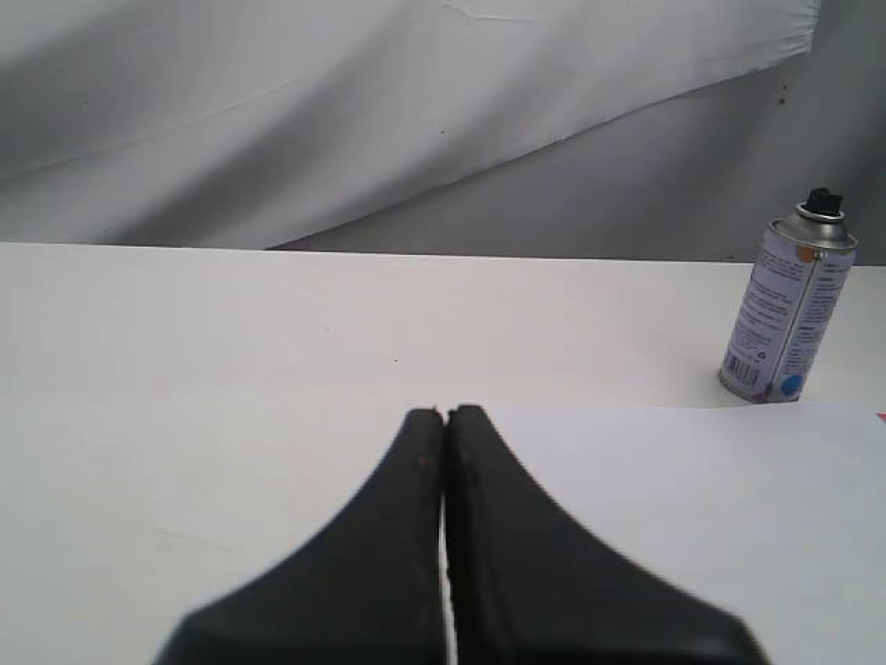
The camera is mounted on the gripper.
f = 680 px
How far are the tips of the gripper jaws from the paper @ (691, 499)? about 35.4 centimetres
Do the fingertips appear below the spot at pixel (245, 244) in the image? yes
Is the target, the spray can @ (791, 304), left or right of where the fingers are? right
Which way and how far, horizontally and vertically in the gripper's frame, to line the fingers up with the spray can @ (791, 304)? right 24.9 centimetres, down 10.2 centimetres
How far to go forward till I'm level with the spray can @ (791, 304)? about 35.9 centimetres
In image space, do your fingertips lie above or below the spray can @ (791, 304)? below
